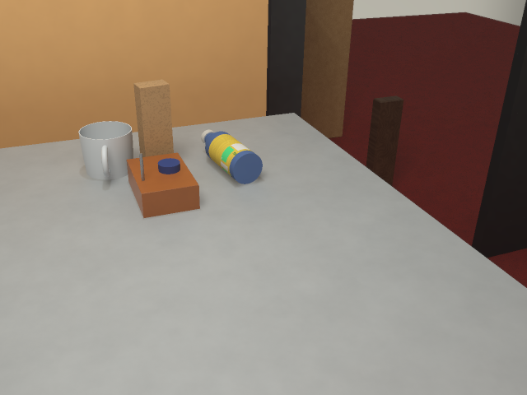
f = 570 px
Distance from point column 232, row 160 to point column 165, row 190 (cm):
15.1 cm
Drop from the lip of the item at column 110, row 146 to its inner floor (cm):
7.5 cm
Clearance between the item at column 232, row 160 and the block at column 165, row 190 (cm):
6.4 cm
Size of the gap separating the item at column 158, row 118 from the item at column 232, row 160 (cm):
6.6 cm
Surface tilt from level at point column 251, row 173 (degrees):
90 deg
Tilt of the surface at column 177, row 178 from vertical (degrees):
90 deg
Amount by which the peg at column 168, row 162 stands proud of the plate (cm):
1.3 cm
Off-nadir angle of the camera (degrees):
62 deg
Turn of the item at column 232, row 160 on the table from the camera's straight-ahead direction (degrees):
30 deg
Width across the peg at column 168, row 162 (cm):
3.7 cm
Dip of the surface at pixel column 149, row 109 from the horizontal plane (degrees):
90 deg
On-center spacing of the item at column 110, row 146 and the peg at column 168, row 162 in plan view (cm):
15.4 cm
